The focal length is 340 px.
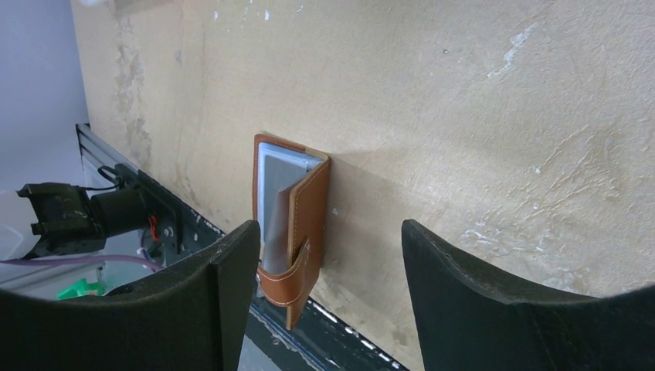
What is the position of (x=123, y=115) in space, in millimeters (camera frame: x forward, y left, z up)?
(500, 317, 114)

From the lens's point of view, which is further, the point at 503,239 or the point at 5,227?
the point at 5,227

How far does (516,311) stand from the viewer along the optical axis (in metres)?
0.057

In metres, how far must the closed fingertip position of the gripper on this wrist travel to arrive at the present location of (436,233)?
0.095

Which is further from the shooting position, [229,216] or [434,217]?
[229,216]

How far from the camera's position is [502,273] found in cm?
8.7

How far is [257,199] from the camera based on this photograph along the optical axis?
314 mm

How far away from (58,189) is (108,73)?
198mm

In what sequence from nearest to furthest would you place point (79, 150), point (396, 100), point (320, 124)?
1. point (396, 100)
2. point (320, 124)
3. point (79, 150)

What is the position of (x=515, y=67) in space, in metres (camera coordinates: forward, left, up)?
(0.165, -0.090, 0.061)

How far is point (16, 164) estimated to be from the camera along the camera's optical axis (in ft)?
1.975

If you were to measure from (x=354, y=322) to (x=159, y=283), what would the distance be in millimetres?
233

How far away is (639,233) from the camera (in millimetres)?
150

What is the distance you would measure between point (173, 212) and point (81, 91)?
392 millimetres

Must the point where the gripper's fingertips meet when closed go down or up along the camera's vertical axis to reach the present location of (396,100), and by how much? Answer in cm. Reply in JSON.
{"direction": "up", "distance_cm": 7.2}

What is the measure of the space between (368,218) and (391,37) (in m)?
0.122

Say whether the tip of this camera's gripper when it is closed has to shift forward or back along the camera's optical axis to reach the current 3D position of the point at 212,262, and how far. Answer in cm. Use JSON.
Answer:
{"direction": "back", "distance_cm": 5.6}

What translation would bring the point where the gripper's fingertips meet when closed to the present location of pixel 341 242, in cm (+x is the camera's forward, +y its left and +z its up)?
(12.3, -0.7, -2.6)

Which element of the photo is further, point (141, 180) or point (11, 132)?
point (11, 132)

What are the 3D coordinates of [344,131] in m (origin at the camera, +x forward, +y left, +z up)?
(0.243, -0.007, 0.043)

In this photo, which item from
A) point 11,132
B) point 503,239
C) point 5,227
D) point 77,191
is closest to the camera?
point 503,239

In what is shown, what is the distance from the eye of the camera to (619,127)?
5.75 inches

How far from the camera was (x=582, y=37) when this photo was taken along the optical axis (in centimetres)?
14.7

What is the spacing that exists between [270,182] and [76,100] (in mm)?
574

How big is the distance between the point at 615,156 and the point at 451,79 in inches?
3.37

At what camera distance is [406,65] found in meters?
0.201

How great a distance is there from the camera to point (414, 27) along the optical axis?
19.3 cm
